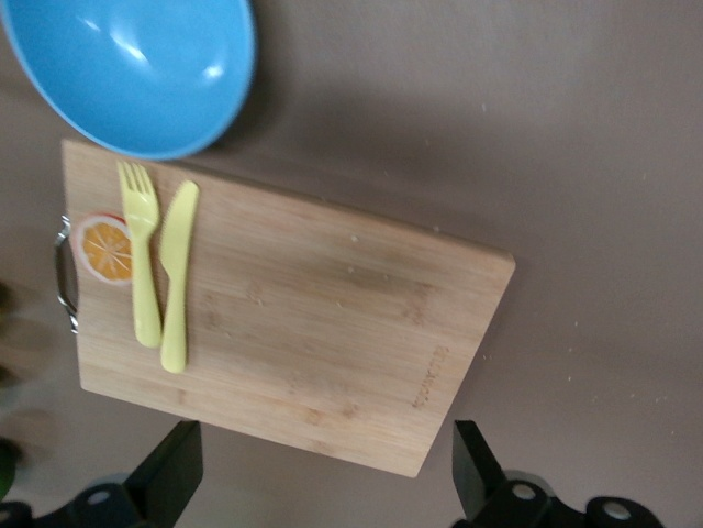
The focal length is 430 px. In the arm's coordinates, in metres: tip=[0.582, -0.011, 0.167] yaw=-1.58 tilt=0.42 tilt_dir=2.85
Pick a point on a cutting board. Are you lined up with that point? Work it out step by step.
Cutting board: pixel (337, 319)
Where the gripper would land: (367, 250)
Offset right in the image ~ -0.022 m
Offset up in the image ~ -0.058 m
Image right, in the arm's axes = (cos(yaw), sin(yaw)) = (cos(-1.58), sin(-1.58)) = (-0.009, -1.000)
Image up, in the arm's axes = (-sin(yaw), cos(yaw)) = (1.000, -0.009)
Move = offset right * image right + offset up * image up = -0.022 * (-0.009, -1.000) + (-0.058) * (1.000, -0.009) = (-0.058, 0.023) m
New position = tip + move = (0.582, -0.011) + (-0.058, 0.023) = (0.524, 0.012) m
Distance to move = sqrt((-0.058)**2 + 0.023**2) = 0.062 m
Lined up (within 0.02 m)? 0.062 >= 0.02, so no
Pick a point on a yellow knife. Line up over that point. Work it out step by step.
Yellow knife: pixel (174, 250)
Where the gripper would land: (367, 250)
Offset right in the image ~ -0.144 m
Offset up in the image ~ -0.002 m
Image right, in the arm's axes = (cos(yaw), sin(yaw)) = (cos(-1.58), sin(-1.58)) = (-0.009, -1.000)
Image up, in the arm's axes = (-sin(yaw), cos(yaw)) = (1.000, -0.009)
Move = offset right * image right + offset up * image up = -0.144 * (-0.009, -1.000) + (-0.002) * (1.000, -0.009) = (-0.001, 0.144) m
New position = tip + move = (0.582, -0.011) + (-0.001, 0.144) = (0.581, 0.133) m
Distance to move = sqrt((-0.001)**2 + 0.144**2) = 0.144 m
Lined up before the move (within 0.02 m)? 0.144 >= 0.02, so no
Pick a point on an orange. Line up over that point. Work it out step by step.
Orange: pixel (101, 242)
Where the gripper would land: (367, 250)
Offset right in the image ~ -0.202 m
Offset up in the image ~ 0.002 m
Image right, in the arm's axes = (cos(yaw), sin(yaw)) = (cos(-1.58), sin(-1.58)) = (-0.009, -1.000)
Image up, in the arm's axes = (-sin(yaw), cos(yaw)) = (1.000, -0.009)
Move = offset right * image right + offset up * image up = -0.202 * (-0.009, -1.000) + 0.002 * (1.000, -0.009) = (0.004, 0.202) m
New position = tip + move = (0.582, -0.011) + (0.004, 0.202) = (0.586, 0.191) m
Distance to move = sqrt(0.004**2 + 0.202**2) = 0.202 m
Lined up before the move (within 0.02 m)? 0.202 >= 0.02, so no
